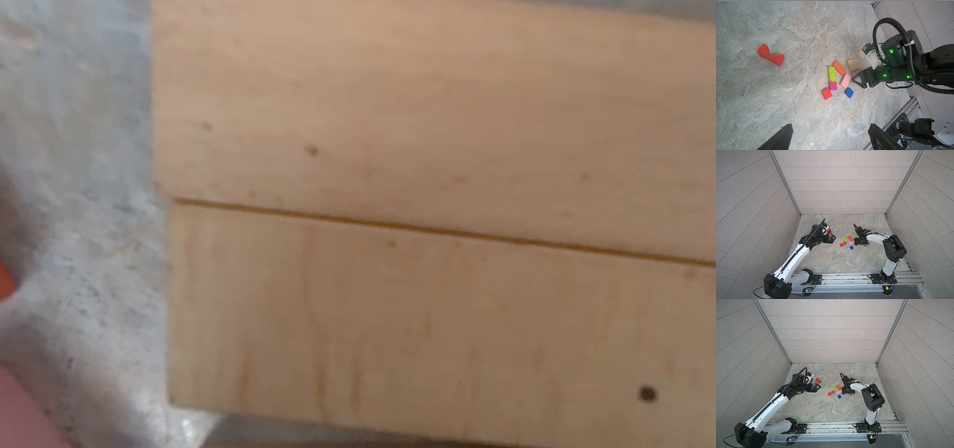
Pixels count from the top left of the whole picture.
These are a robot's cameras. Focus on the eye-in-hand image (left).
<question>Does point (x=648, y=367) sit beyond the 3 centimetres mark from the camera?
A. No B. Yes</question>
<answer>B. Yes</answer>
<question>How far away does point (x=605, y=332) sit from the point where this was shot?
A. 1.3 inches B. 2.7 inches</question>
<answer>B. 2.7 inches</answer>
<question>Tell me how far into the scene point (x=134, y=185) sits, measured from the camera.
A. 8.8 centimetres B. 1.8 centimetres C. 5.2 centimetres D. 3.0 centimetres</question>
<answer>A. 8.8 centimetres</answer>
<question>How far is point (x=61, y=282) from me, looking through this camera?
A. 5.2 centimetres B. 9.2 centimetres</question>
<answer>B. 9.2 centimetres</answer>
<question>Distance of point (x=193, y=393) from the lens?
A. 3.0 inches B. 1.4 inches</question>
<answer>A. 3.0 inches</answer>
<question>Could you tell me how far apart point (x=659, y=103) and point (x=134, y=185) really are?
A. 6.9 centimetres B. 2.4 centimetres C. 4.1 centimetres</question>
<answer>A. 6.9 centimetres</answer>
